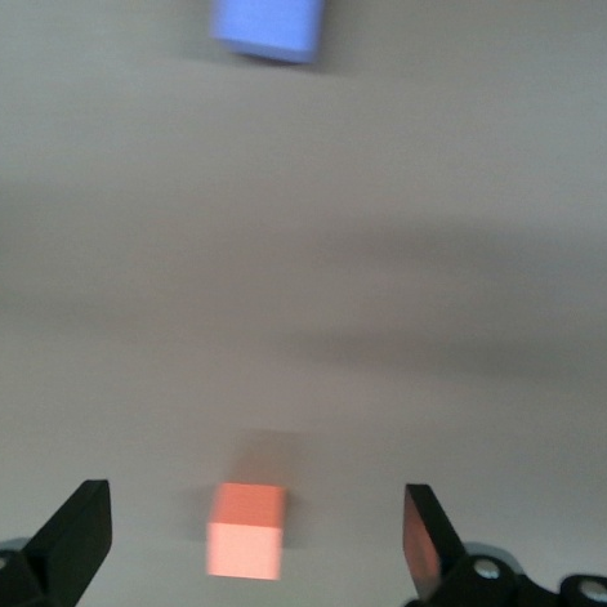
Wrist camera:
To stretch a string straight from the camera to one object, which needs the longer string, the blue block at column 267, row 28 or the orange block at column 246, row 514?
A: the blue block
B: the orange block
B: the orange block
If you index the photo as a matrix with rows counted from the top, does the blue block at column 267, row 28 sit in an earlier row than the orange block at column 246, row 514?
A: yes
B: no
A: yes
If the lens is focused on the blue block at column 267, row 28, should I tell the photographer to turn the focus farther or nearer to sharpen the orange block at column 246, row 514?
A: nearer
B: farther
B: farther
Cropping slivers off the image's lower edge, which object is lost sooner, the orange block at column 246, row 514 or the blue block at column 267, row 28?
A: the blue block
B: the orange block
B: the orange block
